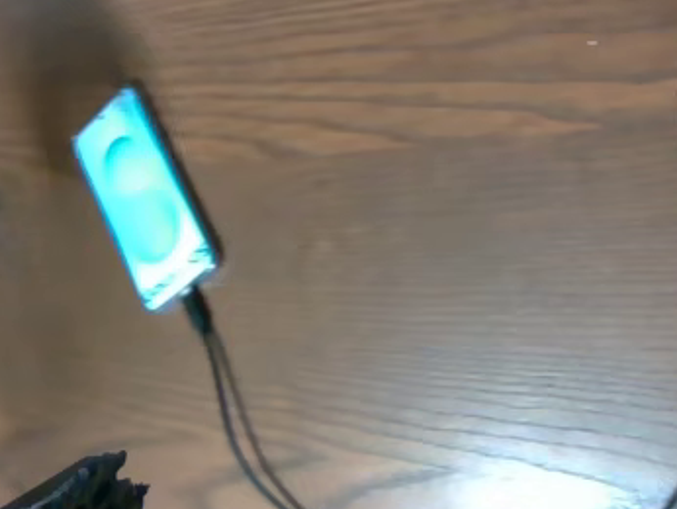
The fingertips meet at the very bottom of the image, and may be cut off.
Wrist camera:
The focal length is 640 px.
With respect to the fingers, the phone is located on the left.
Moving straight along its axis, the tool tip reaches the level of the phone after 33.7 cm.
